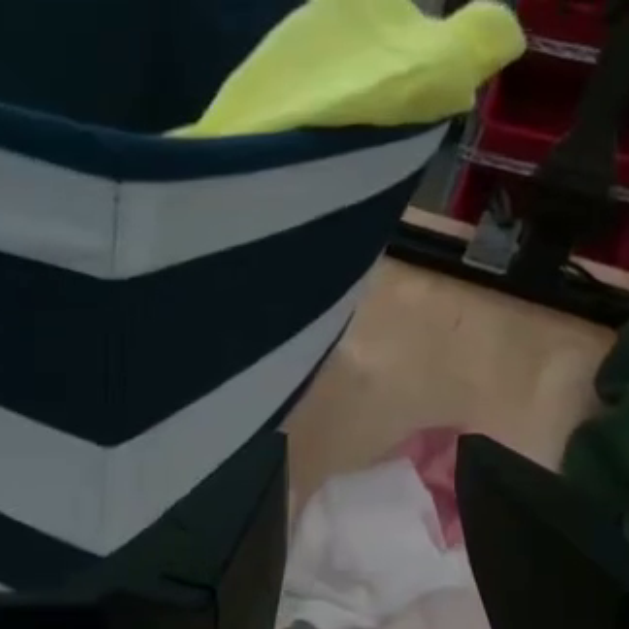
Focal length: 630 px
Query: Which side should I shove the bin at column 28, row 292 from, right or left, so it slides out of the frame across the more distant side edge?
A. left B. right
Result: A.
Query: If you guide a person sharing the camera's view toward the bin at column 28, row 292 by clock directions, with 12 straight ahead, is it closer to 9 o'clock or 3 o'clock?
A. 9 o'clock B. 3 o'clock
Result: A.
